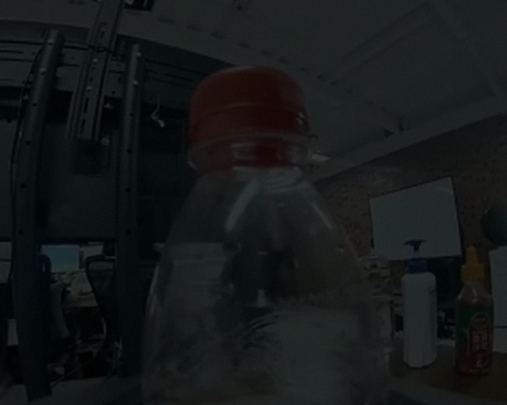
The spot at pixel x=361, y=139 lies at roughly 4.87 metres from the camera.
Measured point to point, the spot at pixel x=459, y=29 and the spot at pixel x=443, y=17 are 0.28 metres apart.
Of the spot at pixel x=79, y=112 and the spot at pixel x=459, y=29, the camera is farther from the spot at pixel x=459, y=29.
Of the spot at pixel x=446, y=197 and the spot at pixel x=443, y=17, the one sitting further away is the spot at pixel x=446, y=197.
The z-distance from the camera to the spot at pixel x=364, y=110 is 3.72 metres.
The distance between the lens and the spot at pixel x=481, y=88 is 3.14 metres.
